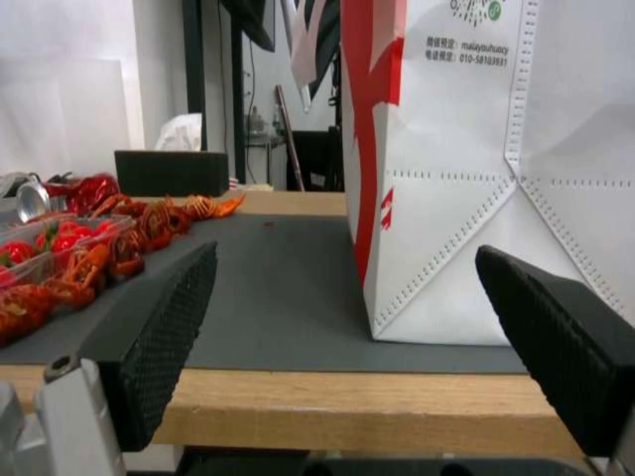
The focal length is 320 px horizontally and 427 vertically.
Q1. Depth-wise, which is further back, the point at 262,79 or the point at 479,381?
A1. I think the point at 262,79.

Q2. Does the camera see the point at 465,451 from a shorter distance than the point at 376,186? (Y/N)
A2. Y

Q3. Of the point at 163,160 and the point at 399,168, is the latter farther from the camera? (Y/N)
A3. N

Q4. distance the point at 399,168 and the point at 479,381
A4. My estimate is 0.117 m.

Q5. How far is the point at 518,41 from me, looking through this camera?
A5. Maybe 0.210 m.

